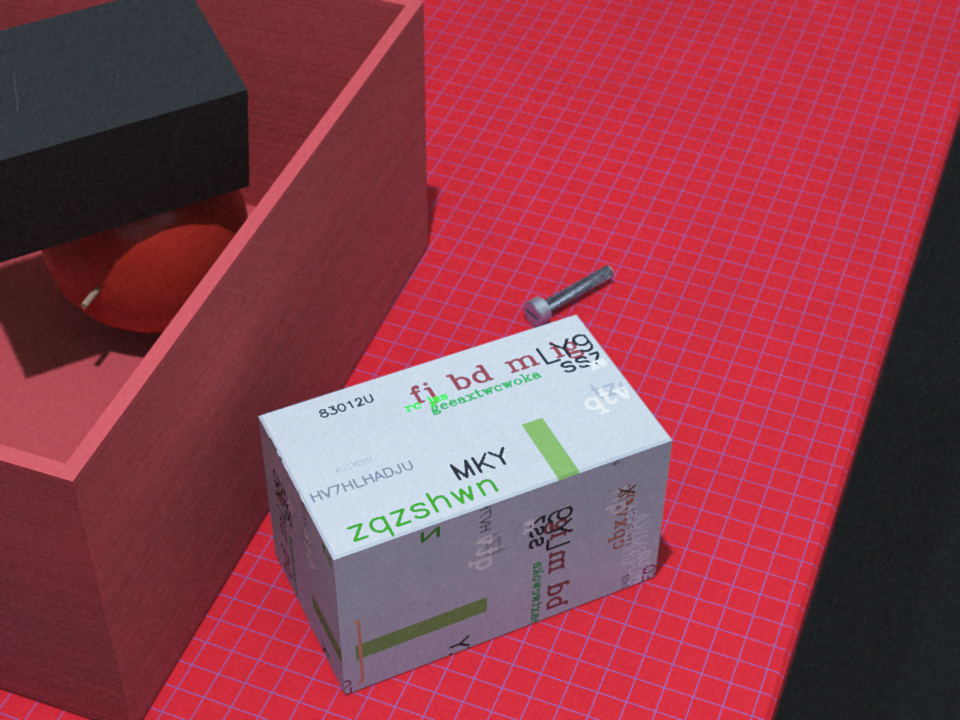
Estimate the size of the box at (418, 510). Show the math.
Real span ≈ 14.0 cm
Edges: (280, 563), (656, 420)
Span in pixels = √((656 - 280)² + (563 - 420)²) = 402 px
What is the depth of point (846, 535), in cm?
172.1
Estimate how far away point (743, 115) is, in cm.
77.6
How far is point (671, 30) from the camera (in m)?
0.829
